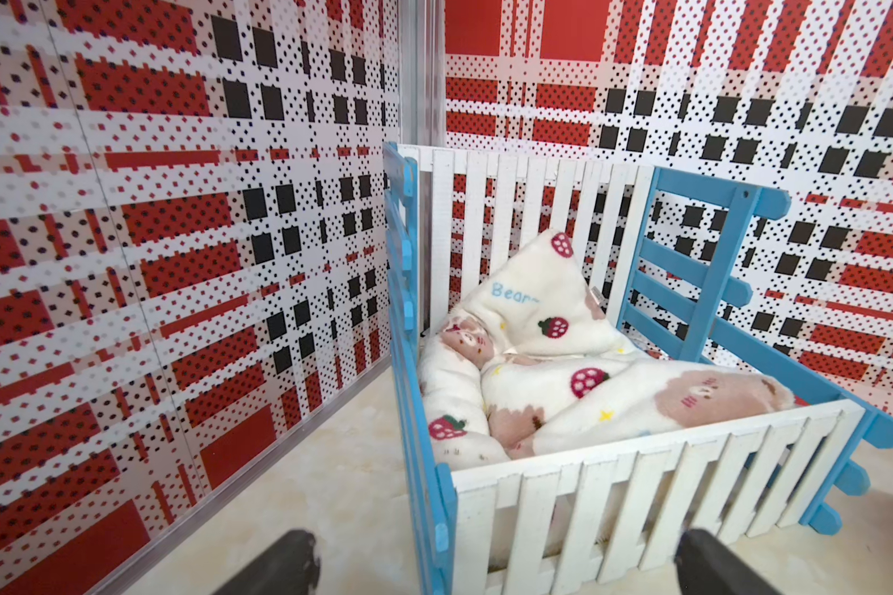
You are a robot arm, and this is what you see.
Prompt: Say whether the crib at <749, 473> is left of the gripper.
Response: No

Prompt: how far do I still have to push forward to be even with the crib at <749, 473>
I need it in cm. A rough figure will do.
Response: About 11 cm

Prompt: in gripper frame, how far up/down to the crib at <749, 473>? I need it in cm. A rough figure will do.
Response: Down by 9 cm

